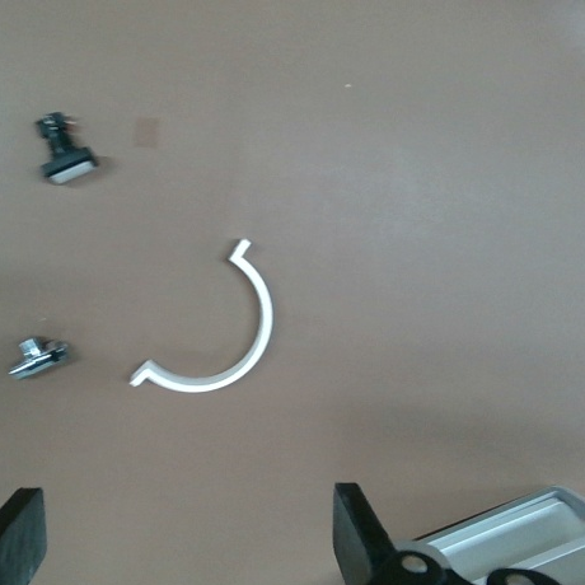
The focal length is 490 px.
How far forward along the gripper's pointing direction does the white C-shaped strip located at (149, 371) sit relative to the gripper's fingertips? I need it in inches. Tell me briefly.
Around 14.4 inches forward.
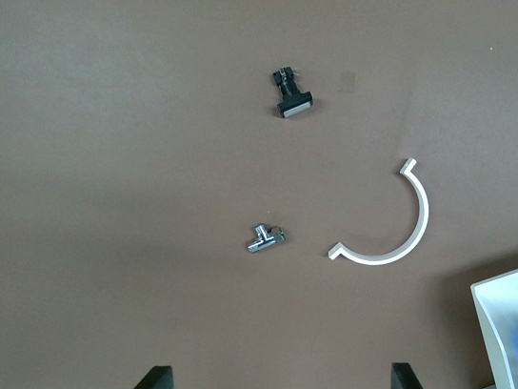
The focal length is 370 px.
How far forward along the gripper's pointing direction does the white C-shaped strip located at (339, 248) sit relative to the gripper's fingertips? I need it in inches. Tell me briefly.
Around 16.2 inches forward.
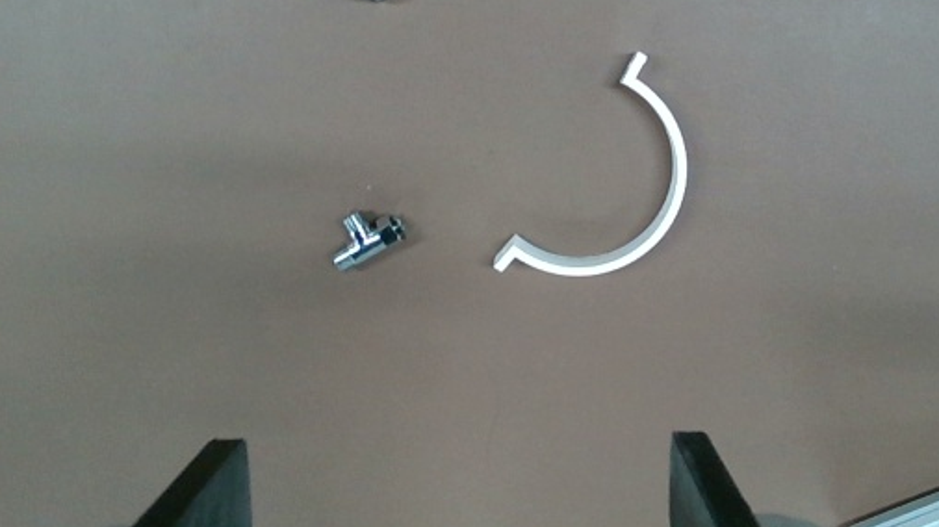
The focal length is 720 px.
How far forward along the gripper's pointing direction does the white C-shaped strip located at (579, 266) sit relative to the gripper's fingertips? I need it in inches. Tell me briefly.
Around 15.2 inches forward.
